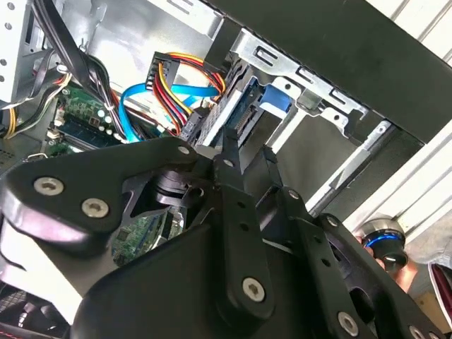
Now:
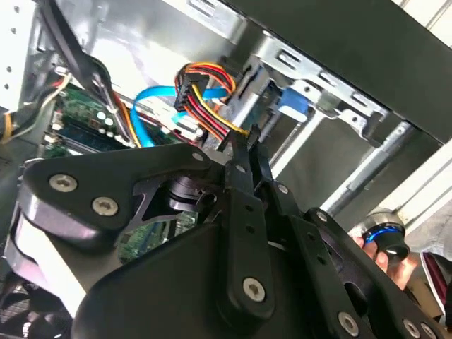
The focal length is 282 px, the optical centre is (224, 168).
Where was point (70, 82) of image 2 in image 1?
[71, 80]
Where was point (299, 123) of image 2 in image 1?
[282, 120]
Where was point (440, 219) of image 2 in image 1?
[448, 231]
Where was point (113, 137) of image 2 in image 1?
[112, 134]
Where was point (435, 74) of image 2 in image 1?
[412, 73]
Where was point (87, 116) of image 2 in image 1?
[88, 114]
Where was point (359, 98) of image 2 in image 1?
[337, 96]
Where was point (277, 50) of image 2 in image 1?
[255, 47]
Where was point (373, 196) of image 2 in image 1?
[355, 196]
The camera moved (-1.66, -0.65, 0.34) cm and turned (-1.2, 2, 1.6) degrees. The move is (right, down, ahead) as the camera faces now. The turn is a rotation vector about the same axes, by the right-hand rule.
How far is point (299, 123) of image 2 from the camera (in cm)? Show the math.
Match in image 1: (282, 120)
Lens distortion: small
Corrected for the turn = (282, 120) rotated by (1.2, -2, -1.6) degrees = (271, 113)
Parallax in x = 271 - 299 = -28 px
Pixels from centre = 271 - 224 = 47 px
Depth = (focal length * move right - pixels from centre * move ahead) / parallax = (282 * (-1.66) - 47 * 0.34) / (-28) = (-468.12 - 15.98) / (-28) = -484.1 / (-28) = 17.3 cm
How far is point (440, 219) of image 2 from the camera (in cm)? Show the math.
Match in image 1: (448, 231)
Lens distortion: small
Corrected for the turn = (448, 231) rotated by (1.2, -2, -1.6) degrees = (433, 217)
Parallax in x = 433 - 440 = -7 px, too small to triangulate
Depth ~ 65.7 cm
